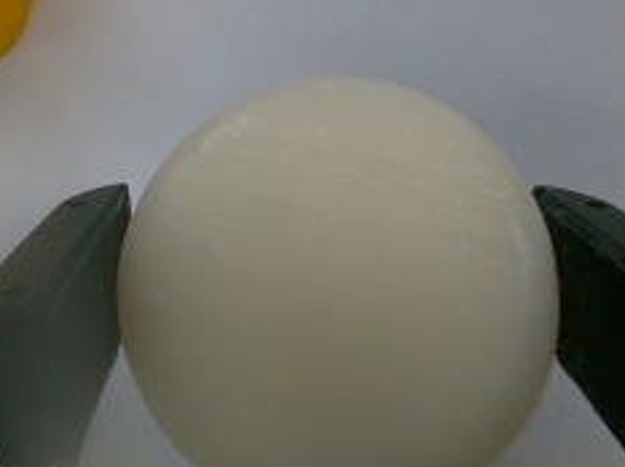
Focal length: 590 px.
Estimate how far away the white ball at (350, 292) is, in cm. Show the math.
Real span ≈ 6.2 cm
Edge pixels: (119, 292), (556, 292)
Span in pixels = 556 − 119 = 437 px
Distance from the camera = focal length × real span ÷ span in pixels = 590 × 6.2 ÷ 437 = 8.4 cm
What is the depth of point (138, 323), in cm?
8.3
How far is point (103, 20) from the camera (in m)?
0.184
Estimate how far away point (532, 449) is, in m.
0.141
